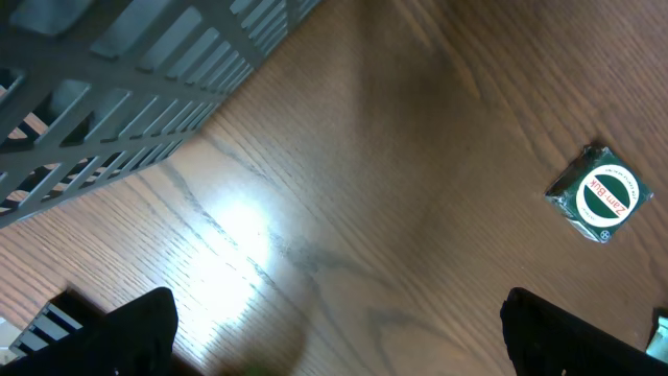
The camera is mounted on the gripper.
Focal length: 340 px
Query: The green packet at pixel (597, 193), relative to the gripper: left side or right side? Return JSON.
Result: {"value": "right"}
Query: How far forward along the gripper's pointing direction does the green packet at pixel (597, 193) sit relative to the gripper's fingertips (cm)? Return JSON.
Result: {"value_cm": 19.9}
